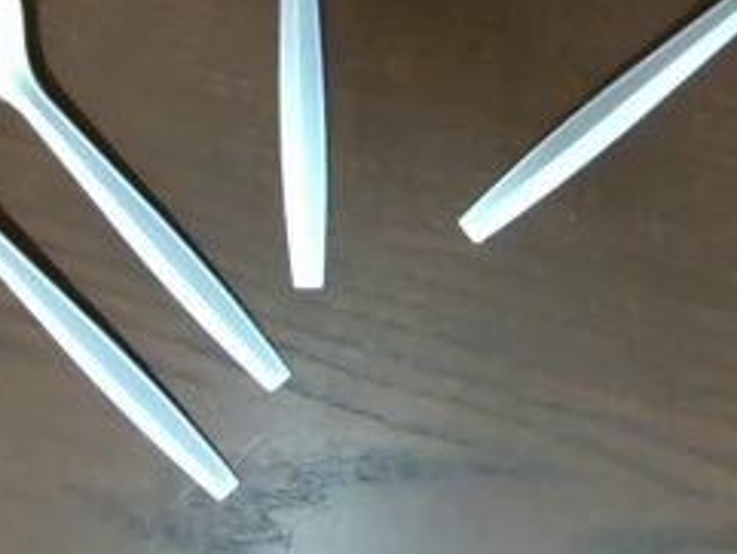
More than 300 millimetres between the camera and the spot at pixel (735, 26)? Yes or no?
No.
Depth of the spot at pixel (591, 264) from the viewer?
About 254 millimetres.
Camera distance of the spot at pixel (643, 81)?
About 245 millimetres.
